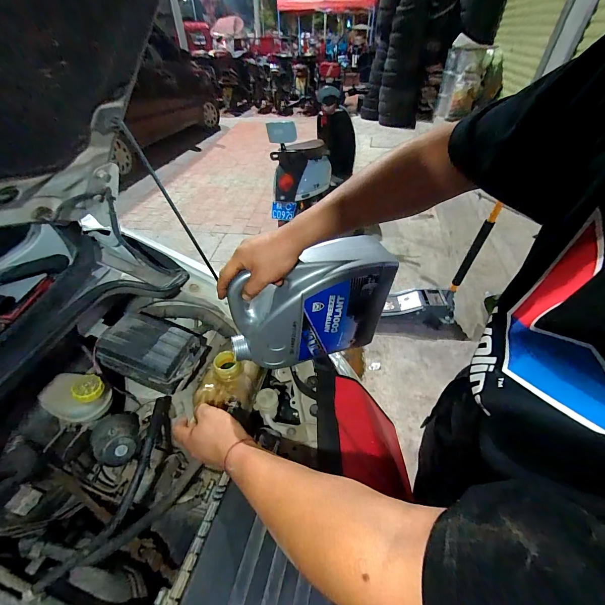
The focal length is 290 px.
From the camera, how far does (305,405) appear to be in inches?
22.21

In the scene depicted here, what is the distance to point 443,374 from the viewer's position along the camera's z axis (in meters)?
1.50

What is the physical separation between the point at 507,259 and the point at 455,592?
2.39 metres

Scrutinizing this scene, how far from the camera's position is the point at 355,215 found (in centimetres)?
39.8

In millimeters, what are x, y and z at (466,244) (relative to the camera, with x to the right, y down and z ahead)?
(1362, -481, 2448)

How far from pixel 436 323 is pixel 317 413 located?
146.6 cm

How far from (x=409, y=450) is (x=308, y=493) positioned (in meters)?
1.21

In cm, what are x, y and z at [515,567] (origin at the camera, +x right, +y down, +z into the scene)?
(10.8, 13.5, 15.0)

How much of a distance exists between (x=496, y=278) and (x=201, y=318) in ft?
7.04

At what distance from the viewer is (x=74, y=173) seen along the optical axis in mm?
455

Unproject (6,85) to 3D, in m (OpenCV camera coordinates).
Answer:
(-0.275, -0.202, 0.274)

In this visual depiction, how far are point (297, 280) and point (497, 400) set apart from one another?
294 mm

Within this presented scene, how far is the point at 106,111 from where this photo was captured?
1.270 feet

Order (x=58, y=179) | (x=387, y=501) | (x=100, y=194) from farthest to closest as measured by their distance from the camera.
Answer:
(x=100, y=194) > (x=58, y=179) > (x=387, y=501)

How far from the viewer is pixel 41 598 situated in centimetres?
41.4

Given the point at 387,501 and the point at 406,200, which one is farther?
the point at 406,200

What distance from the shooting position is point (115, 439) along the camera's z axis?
508 mm

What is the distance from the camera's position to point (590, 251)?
9.27 inches

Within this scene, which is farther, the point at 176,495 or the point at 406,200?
the point at 176,495

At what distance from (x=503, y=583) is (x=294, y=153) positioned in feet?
7.97

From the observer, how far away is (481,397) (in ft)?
0.98

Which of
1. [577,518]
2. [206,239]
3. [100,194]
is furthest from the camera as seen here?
[206,239]
